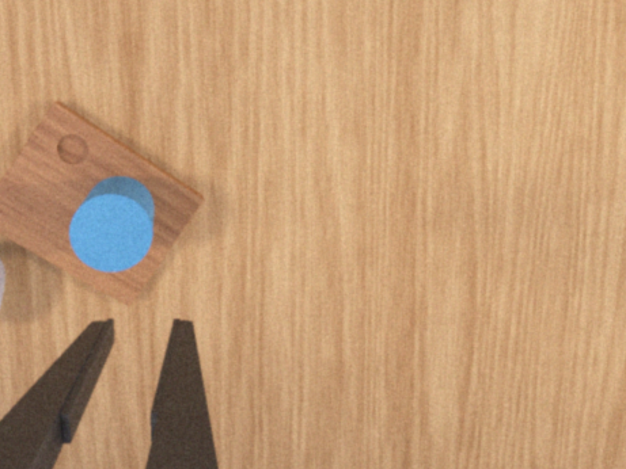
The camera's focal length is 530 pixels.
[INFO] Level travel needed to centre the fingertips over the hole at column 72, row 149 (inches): 2
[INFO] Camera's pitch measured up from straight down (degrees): 22
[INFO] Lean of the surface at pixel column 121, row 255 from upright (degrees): 90
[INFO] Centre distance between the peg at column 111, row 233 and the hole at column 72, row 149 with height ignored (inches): 2
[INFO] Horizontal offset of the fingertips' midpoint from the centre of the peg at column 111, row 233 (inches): 1
